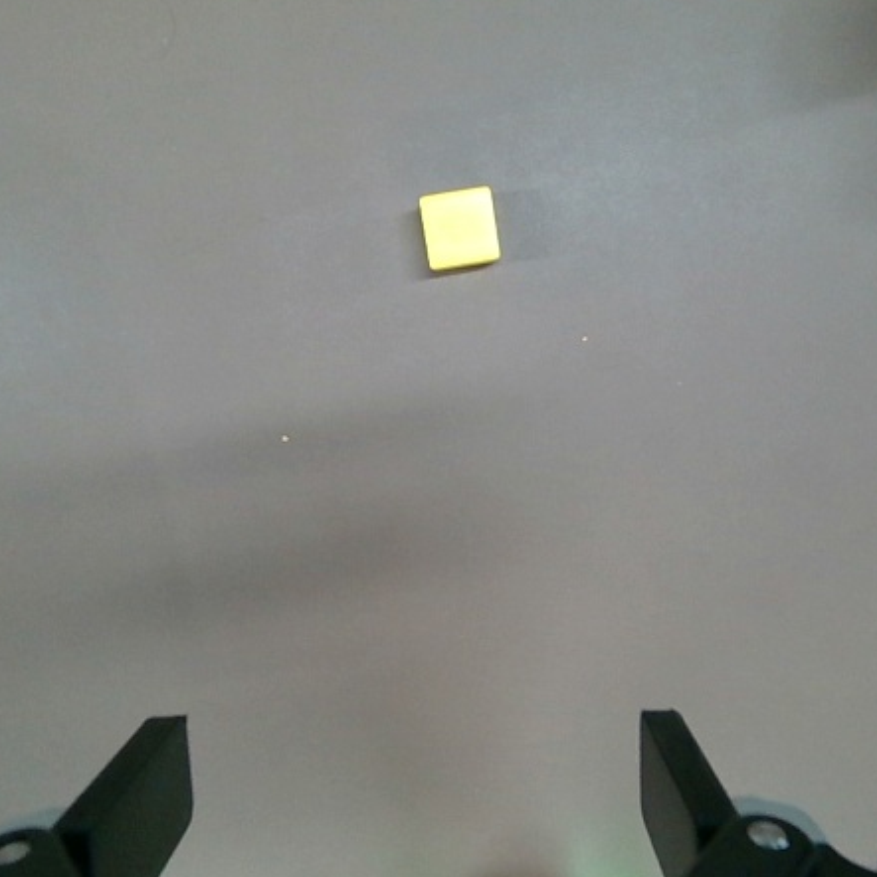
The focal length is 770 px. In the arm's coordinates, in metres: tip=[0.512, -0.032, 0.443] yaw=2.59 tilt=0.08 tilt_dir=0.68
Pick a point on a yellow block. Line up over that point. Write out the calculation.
Yellow block: pixel (458, 218)
Going straight down, the gripper lands at: (461, 415)
Gap right in the image ≈ 0.001 m
Gap up in the image ≈ 0.144 m
Image right, in the arm's axes = (cos(yaw), sin(yaw)) = (cos(2.59), sin(2.59)) = (-0.852, 0.524)
Image up, in the arm's axes = (-sin(yaw), cos(yaw)) = (-0.524, -0.852)
Move = gap right × image right + gap up × image up = 0.001 × (-0.852, 0.524) + 0.144 × (-0.524, -0.852) = (-0.076, -0.122) m
Target = tip + move = (0.512, -0.032) + (-0.076, -0.122) = (0.436, -0.154) m
Distance to move = √((-0.076)² + (-0.122)²) = 0.144 m
Lined up before the move (within 0.02 m)? 0.144 ≥ 0.02, so no
